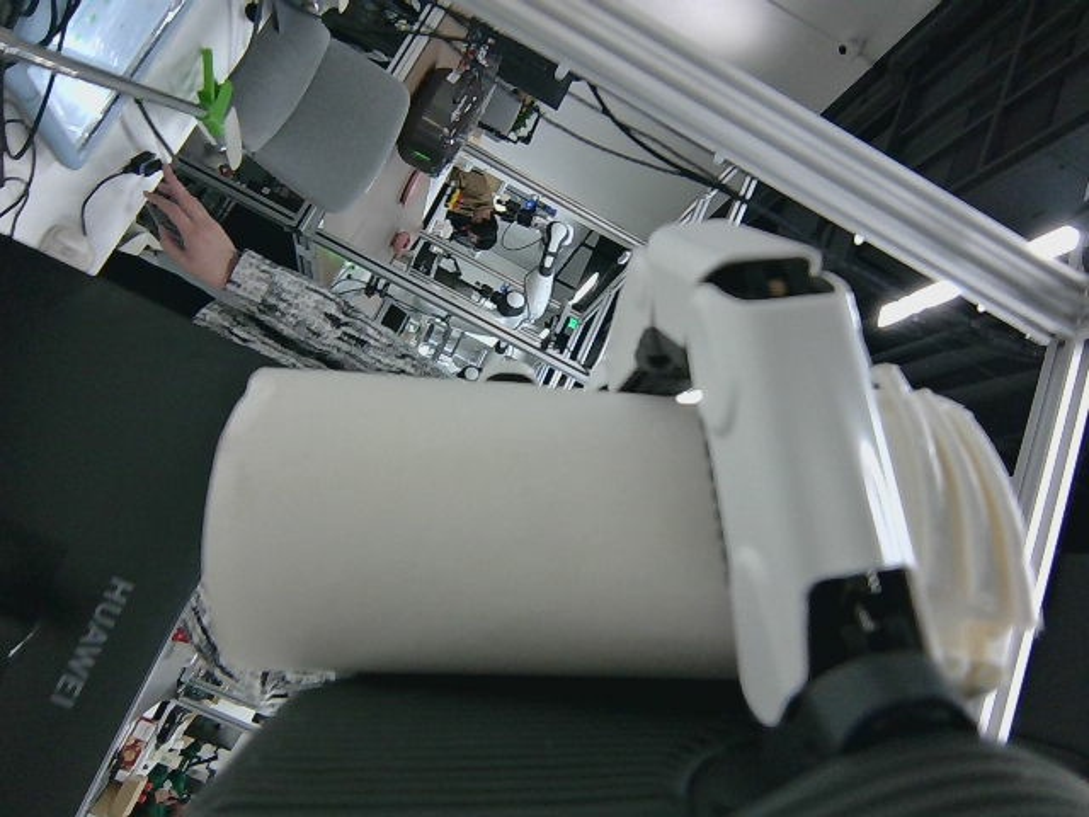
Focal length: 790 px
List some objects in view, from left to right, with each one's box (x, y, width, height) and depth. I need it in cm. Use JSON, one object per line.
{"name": "clear plastic tray", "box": [9, 0, 180, 169], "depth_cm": 85.3}
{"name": "green plastic clip", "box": [197, 48, 36, 92], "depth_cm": 115.3}
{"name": "gray office chair", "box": [231, 3, 177, 208], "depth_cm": 192.9}

